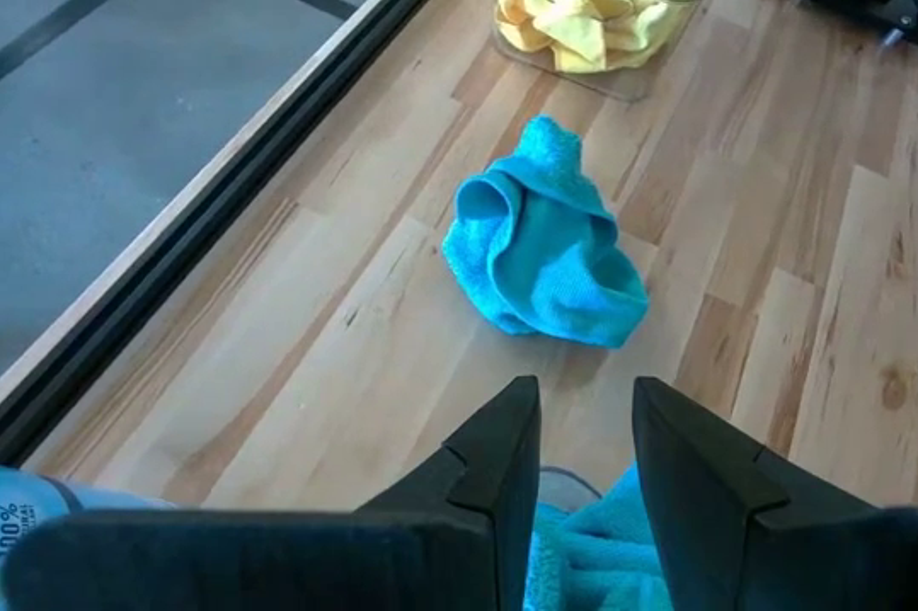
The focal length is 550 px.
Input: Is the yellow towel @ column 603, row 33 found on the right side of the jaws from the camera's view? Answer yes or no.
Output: yes
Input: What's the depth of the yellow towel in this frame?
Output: 43.7 cm
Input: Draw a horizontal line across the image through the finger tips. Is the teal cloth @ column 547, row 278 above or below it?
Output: above
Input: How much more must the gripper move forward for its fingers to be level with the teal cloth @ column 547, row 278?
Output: 22.3 cm
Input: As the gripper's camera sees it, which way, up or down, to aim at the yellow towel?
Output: up
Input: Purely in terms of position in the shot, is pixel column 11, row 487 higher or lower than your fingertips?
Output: lower
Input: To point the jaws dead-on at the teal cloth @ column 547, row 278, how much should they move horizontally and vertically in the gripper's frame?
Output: 0.8 cm to the left / 4.0 cm down
